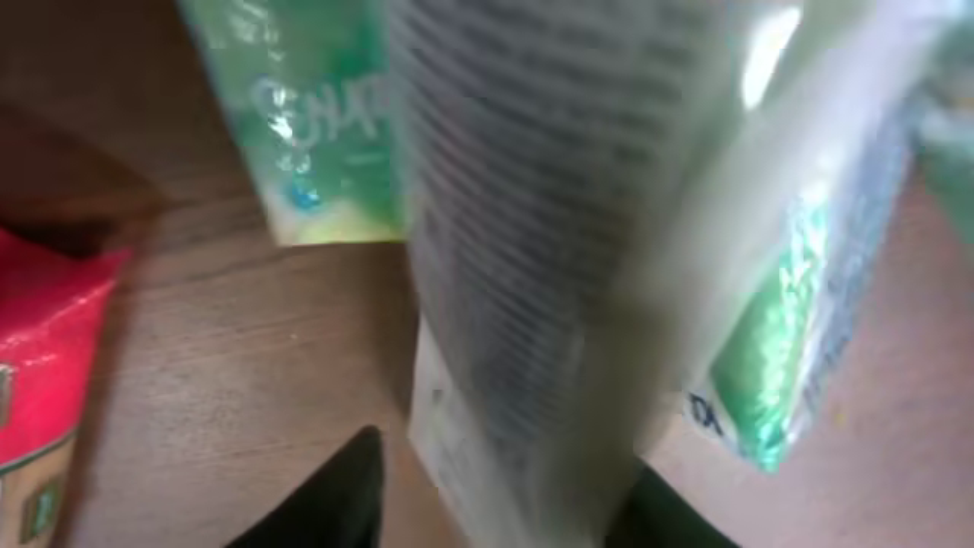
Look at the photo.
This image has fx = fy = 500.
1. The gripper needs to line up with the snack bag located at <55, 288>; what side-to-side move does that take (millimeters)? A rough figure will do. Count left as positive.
106
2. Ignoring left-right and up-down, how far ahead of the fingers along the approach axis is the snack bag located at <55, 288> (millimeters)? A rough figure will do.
36
